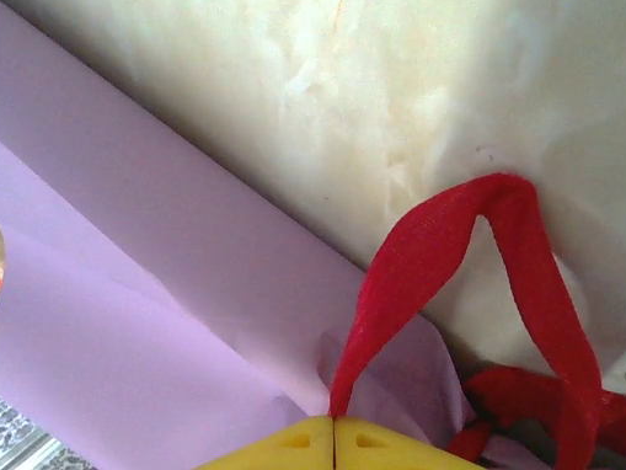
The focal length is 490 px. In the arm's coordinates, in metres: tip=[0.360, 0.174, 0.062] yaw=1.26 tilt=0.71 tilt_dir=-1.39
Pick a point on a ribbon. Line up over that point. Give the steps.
Ribbon: at (427, 267)
Spot straight below the gripper: (454, 281)
Error right in the image ≈ 0.000 m
Error up in the image ≈ 0.023 m
Image right, in the arm's axes = (cos(yaw), sin(yaw)) = (cos(1.26), sin(1.26)) = (0.306, 0.952)
Image up, in the arm's axes = (-sin(yaw), cos(yaw)) = (-0.952, 0.306)
Move = error right · image right + error up · image up = 0.000 · (0.306, 0.952) + 0.023 · (-0.952, 0.306) = (-0.022, 0.007) m
Target = tip + move = (0.360, 0.174) + (-0.022, 0.007) = (0.338, 0.181) m
Distance to move = √((-0.022)² + 0.007²) = 0.023 m
Lined up already (within 0.02 m)? 0.023 ≥ 0.02, so no
